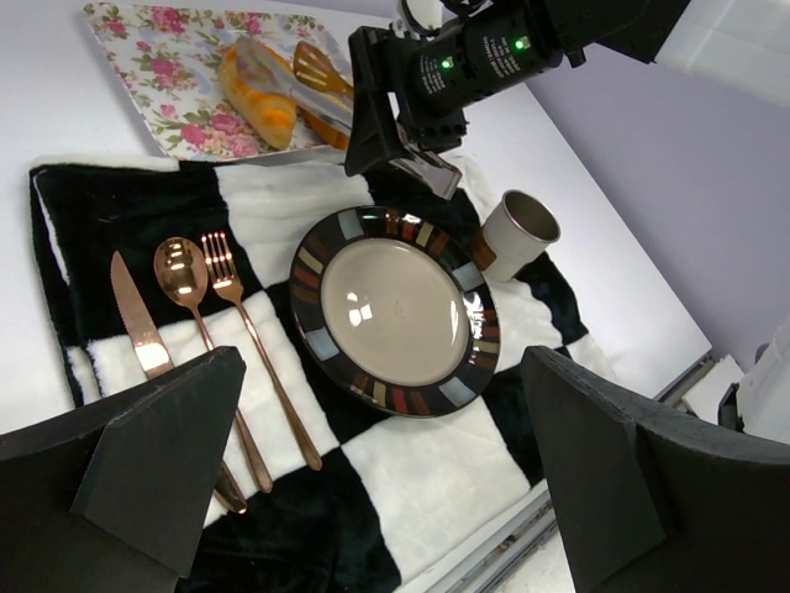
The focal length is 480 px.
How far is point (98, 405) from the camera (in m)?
0.10
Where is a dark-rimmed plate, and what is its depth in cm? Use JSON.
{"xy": [475, 334], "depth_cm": 49.3}
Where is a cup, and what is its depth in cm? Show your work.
Position in the image: (519, 229)
Endpoints: (478, 265), (544, 205)
Apparent size = √((544 - 478)² + (265 - 205)²) = 89 px
True size ≈ 10.2 cm
Distance from the camera = focal length × true size / apparent size = 480 × 10.2 / 89 = 55.0 cm
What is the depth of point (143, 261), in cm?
37.6
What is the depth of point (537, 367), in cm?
13.3
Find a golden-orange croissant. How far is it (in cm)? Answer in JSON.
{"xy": [256, 99], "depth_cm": 49.1}
